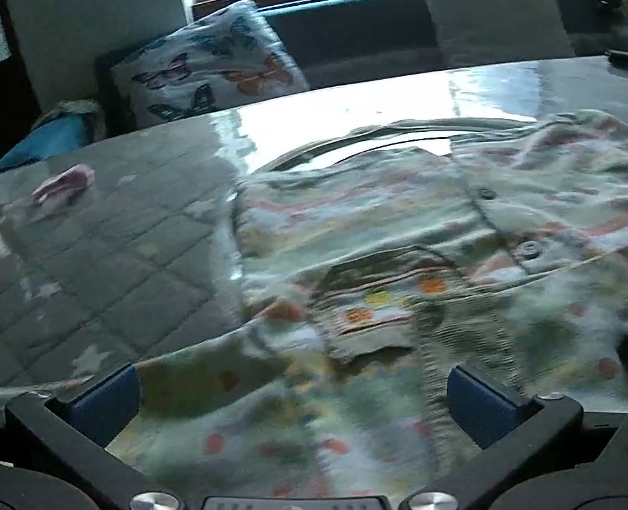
The image puts the surface at column 125, row 233 at a depth of 36 cm.
The surface at column 594, row 243 is at a depth of 23 cm.
The range from the camera to the surface at column 556, row 242 is 25 cm.
As the crow flies, the surface at column 125, row 233 to the surface at column 402, row 204 is 21 cm.
Between the surface at column 345, row 62 and the surface at column 293, row 432, the one more in the foreground is the surface at column 293, row 432.
